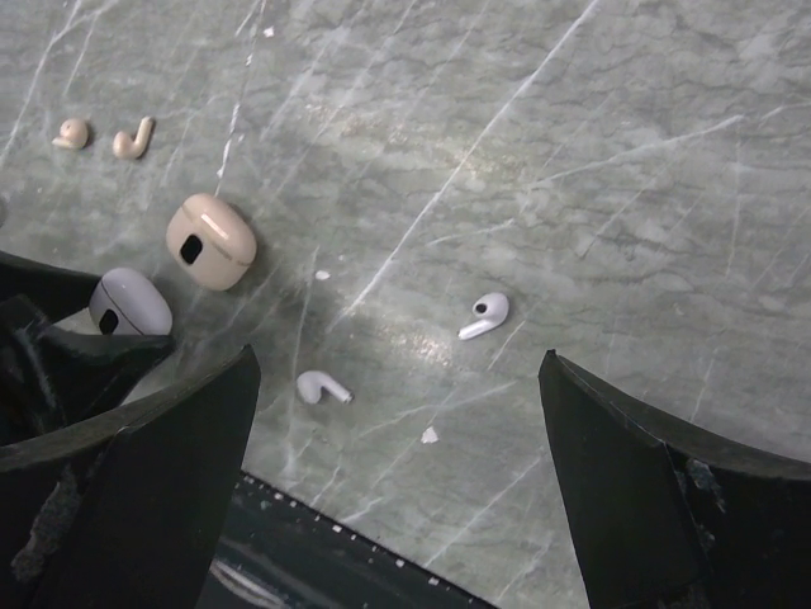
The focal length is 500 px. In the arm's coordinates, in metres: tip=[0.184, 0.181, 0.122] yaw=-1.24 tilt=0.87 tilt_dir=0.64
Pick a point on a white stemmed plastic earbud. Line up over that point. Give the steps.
White stemmed plastic earbud: pixel (491, 307)
Where the gripper would land: (481, 326)
Offset right in the image ~ 0.007 m
Offset up in the image ~ 0.010 m
Image right, in the arm's axes = (cos(yaw), sin(yaw)) = (cos(-1.24), sin(-1.24)) = (0.325, -0.946)
Image up, in the arm's axes = (-sin(yaw), cos(yaw)) = (0.946, 0.325)
Move = offset right * image right + offset up * image up = 0.007 * (0.325, -0.946) + 0.010 * (0.946, 0.325) = (0.012, -0.003) m
Goal = tip + move = (0.184, 0.181) + (0.012, -0.003) = (0.196, 0.178) m
Distance to move = sqrt(0.012**2 + (-0.003)**2) = 0.012 m
Lined up before the move (within 0.02 m)? 0.012 < 0.02, so yes
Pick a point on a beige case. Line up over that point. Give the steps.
Beige case: pixel (209, 240)
Where the gripper would land: (481, 326)
Offset right in the image ~ -0.149 m
Offset up in the image ~ 0.046 m
Image right, in the arm's axes = (cos(yaw), sin(yaw)) = (cos(-1.24), sin(-1.24)) = (0.325, -0.946)
Image up, in the arm's axes = (-sin(yaw), cos(yaw)) = (0.946, 0.325)
Move = offset right * image right + offset up * image up = -0.149 * (0.325, -0.946) + 0.046 * (0.946, 0.325) = (-0.005, 0.156) m
Goal = tip + move = (0.184, 0.181) + (-0.005, 0.156) = (0.179, 0.337) m
Distance to move = sqrt((-0.005)**2 + 0.156**2) = 0.156 m
Lined up before the move (within 0.02 m)? 0.156 >= 0.02, so no
